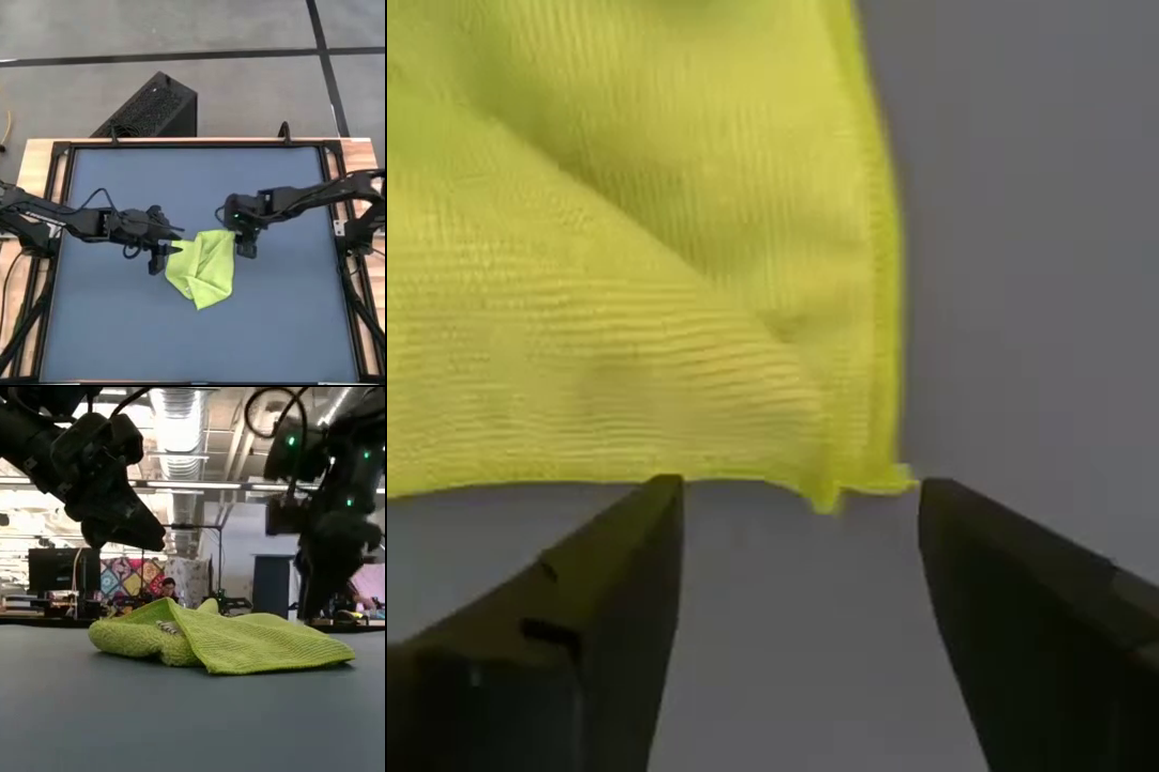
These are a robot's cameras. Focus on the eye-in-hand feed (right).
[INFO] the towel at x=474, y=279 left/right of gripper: left
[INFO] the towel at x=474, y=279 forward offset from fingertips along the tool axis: 0.8 centimeters
